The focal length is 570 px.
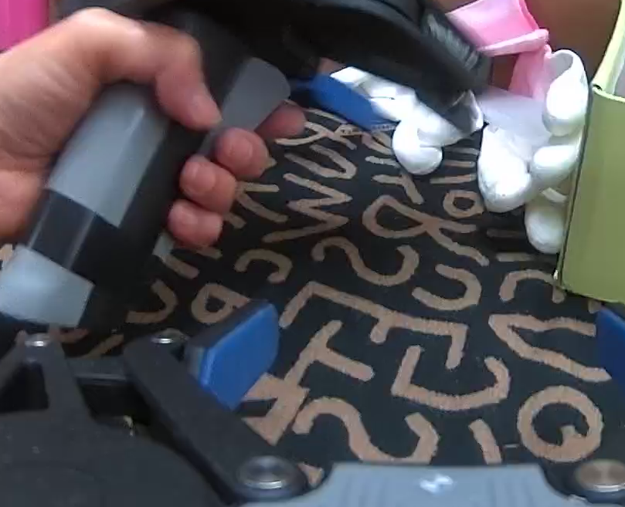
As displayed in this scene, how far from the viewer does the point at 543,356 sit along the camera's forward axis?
190 mm

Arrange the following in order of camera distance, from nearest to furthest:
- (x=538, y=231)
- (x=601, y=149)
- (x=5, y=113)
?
(x=5, y=113) < (x=601, y=149) < (x=538, y=231)

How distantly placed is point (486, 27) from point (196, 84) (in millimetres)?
229

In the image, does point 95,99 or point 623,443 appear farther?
point 95,99

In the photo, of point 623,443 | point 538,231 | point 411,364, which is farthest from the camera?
point 538,231

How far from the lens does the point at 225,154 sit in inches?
7.38

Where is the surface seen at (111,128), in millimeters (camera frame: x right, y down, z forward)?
(-60, -34, 157)

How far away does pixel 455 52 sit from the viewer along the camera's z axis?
195mm

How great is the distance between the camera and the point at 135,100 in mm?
159

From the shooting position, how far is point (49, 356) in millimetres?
85

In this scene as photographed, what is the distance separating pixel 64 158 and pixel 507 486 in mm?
148

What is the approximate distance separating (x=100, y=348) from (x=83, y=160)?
81 mm

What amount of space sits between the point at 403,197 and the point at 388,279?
0.060m

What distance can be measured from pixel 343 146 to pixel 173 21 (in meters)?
0.171

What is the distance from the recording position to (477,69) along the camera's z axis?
0.207m

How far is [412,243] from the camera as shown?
24.8 cm

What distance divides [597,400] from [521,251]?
0.275 ft

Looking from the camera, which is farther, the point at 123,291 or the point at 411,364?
the point at 411,364

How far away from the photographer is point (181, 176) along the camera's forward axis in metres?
0.175

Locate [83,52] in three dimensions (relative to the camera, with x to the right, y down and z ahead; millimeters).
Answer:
(-68, -54, 147)

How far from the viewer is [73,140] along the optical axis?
0.522ft

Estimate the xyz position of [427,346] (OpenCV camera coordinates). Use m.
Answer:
(0.040, 0.034, 0.201)

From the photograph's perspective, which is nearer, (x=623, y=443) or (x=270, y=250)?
(x=623, y=443)
